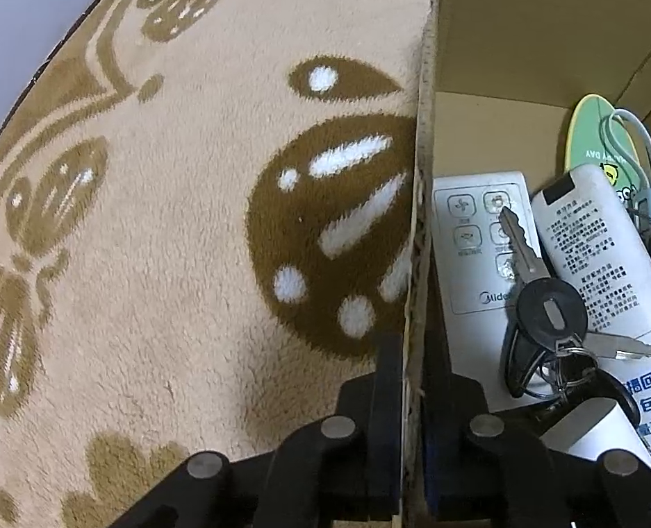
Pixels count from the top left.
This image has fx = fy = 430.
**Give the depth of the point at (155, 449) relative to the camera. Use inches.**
7.4

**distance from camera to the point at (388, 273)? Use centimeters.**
19.3

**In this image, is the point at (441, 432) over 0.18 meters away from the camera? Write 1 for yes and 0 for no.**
0

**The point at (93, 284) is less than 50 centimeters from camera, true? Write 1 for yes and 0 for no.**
1

